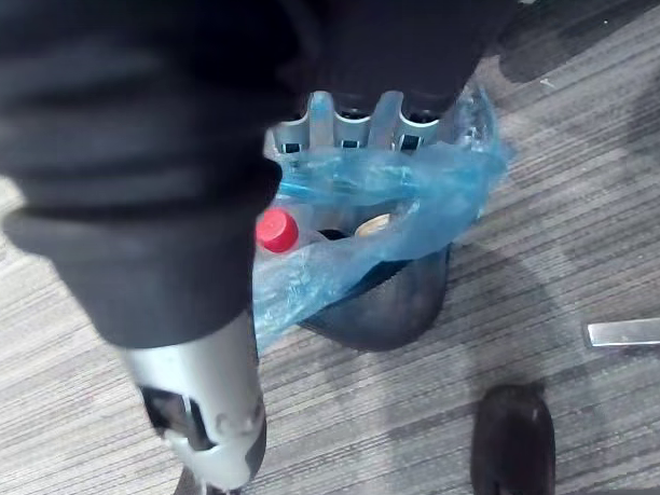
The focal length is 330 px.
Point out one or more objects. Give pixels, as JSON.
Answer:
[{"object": "blue bag", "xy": [420, 195]}]

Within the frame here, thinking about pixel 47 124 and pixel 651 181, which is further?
pixel 651 181

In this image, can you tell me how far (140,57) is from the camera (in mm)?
64

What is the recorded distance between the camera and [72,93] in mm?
64

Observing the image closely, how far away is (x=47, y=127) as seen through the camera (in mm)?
67

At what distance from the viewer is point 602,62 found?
0.43 m

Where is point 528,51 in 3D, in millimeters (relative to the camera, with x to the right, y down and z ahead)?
(282, -278, 475)

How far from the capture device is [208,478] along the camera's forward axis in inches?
5.24

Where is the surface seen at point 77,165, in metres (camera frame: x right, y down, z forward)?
(-0.055, -0.018, 0.071)

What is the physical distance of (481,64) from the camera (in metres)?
0.49

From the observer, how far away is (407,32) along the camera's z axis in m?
0.07

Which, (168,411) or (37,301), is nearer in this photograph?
(168,411)

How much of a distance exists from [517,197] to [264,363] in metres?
0.38

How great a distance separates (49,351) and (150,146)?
25.02 inches

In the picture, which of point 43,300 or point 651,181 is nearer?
point 651,181

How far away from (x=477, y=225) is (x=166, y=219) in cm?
39.3

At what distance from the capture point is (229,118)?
63mm

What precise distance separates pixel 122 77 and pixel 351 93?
50mm
